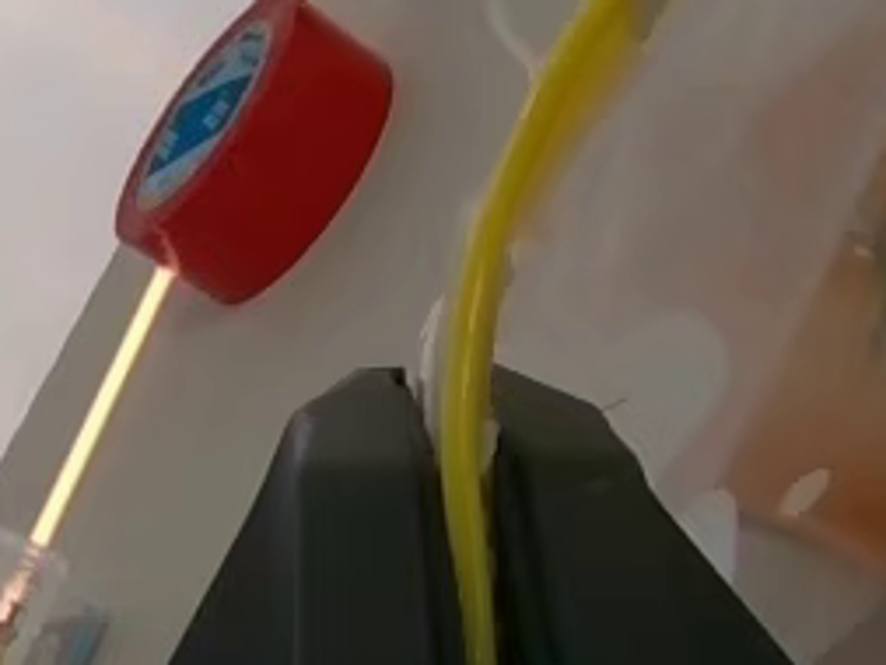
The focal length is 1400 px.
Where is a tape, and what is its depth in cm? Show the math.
Location: (257, 145)
Endpoints: (172, 270), (341, 33)
Size in pixels = sqrt((341 - 172)**2 + (270 - 33)**2) = 291 px
Actual size ~ 9.9 cm
Distance from the camera = focal length * actual size / size in pixels = 1400 * 9.9 / 291 = 47.6 cm
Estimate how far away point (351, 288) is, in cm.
42.1
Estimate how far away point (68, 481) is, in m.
0.531
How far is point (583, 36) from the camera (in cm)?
7.9
